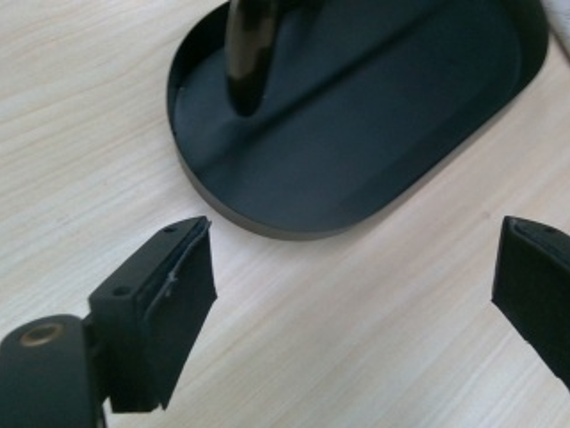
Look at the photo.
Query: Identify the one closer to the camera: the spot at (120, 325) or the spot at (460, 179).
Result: spot at (120, 325)
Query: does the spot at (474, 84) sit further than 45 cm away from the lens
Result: nope
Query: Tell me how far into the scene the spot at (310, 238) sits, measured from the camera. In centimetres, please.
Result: 22.5
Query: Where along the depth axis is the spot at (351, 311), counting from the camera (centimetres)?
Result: 22.6
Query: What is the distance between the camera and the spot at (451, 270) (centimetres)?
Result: 24.2
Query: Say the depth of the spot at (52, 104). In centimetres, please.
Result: 23.0
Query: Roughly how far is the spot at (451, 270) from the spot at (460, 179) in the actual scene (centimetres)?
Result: 6.5
